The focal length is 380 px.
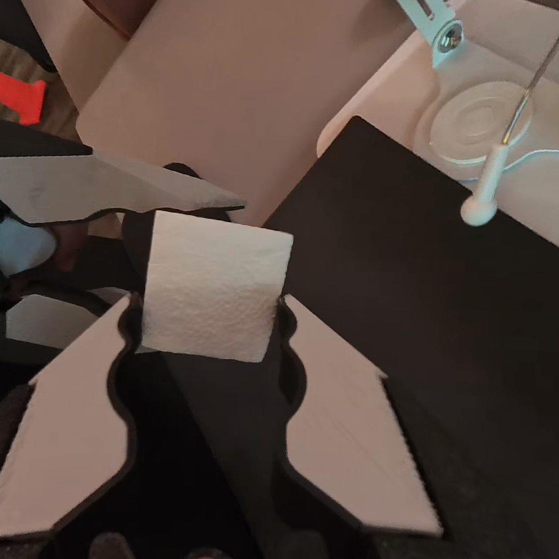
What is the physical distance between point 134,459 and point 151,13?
75.4 centimetres

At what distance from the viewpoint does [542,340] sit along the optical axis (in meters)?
0.263

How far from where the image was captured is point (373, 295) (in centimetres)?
31.5

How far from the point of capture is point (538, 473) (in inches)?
9.28

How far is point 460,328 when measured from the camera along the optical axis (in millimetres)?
283

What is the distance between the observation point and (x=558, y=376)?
0.829 feet

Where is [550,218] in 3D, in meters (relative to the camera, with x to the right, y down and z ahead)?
(0.167, -0.035, 0.293)

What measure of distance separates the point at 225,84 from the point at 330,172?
226 mm

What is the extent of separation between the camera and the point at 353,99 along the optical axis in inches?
15.73

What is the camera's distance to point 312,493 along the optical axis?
0.064 meters

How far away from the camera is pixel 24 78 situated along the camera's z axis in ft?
10.122

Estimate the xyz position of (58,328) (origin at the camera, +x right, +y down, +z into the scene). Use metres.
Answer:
(-0.102, 0.022, 0.157)

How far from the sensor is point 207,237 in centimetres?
13.2

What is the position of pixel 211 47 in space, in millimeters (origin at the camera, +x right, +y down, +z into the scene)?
(-99, -296, 539)
